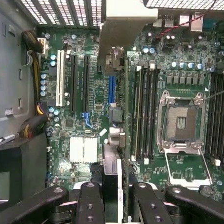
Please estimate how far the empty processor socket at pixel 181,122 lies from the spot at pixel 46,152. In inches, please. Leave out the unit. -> 9
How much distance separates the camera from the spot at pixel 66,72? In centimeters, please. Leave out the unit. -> 31
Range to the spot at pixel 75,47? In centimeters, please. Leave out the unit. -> 31
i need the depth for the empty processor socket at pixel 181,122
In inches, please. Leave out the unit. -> 13
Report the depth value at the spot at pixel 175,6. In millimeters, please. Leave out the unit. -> 270
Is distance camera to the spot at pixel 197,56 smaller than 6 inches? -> No
